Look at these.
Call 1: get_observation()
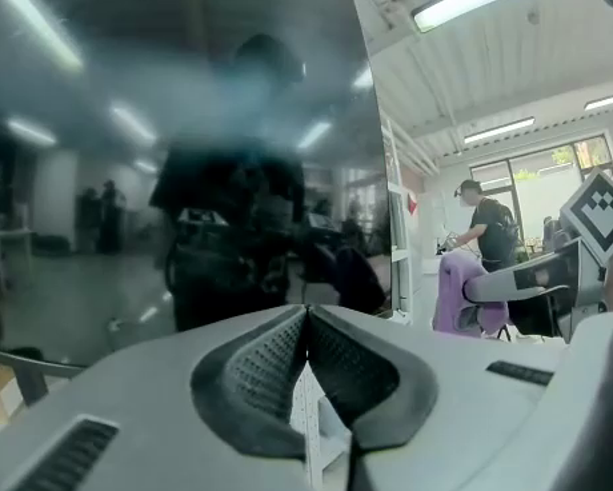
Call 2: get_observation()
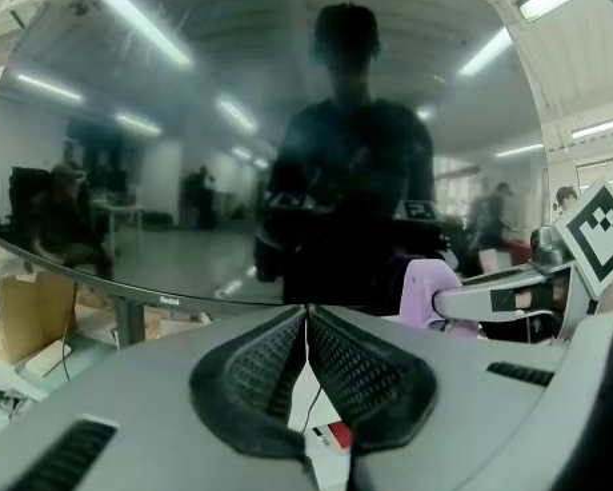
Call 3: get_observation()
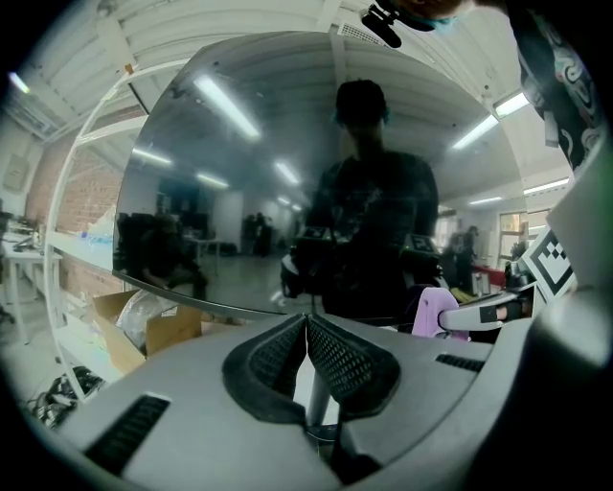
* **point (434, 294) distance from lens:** 0.14 m
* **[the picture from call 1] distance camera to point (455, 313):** 0.21 m
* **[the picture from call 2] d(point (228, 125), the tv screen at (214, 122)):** 0.02 m
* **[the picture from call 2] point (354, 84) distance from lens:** 0.16 m
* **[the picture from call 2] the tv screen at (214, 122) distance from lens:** 0.17 m
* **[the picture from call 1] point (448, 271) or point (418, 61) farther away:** point (418, 61)
